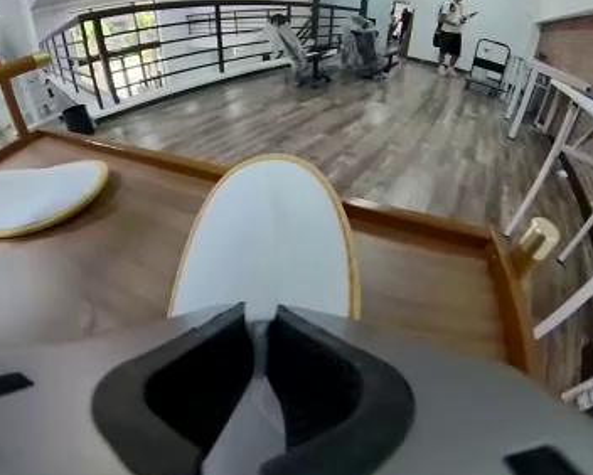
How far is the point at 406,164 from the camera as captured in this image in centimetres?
152.5

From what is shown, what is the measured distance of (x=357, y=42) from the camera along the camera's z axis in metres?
2.59

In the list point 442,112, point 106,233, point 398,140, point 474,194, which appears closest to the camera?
point 106,233

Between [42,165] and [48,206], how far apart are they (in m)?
0.13

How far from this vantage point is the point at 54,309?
128mm

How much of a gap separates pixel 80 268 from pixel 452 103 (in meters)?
3.55

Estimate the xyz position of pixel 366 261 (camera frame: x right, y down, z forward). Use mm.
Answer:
(49, 18, 180)

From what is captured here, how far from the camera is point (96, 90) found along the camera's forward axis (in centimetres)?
164.2

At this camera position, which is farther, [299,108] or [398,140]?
[299,108]

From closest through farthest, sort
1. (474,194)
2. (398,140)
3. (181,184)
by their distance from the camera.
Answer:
(181,184)
(474,194)
(398,140)

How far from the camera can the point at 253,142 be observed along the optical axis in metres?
1.61

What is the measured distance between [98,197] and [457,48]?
18.073 ft

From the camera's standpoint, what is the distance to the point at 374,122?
1.97 meters

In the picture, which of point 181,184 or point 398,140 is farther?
point 398,140

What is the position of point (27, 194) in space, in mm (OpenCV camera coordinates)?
(-278, -29, 177)

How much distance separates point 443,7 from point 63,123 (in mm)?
5899

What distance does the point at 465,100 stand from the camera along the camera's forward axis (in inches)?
108.21

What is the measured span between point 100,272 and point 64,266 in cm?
3.4

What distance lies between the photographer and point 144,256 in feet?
0.55

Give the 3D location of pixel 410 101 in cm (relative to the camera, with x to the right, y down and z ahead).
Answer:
(130.8, -143.7, 245.3)

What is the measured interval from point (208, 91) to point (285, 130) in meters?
1.37

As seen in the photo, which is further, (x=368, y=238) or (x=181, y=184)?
(x=181, y=184)

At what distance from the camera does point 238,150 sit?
152.8 centimetres
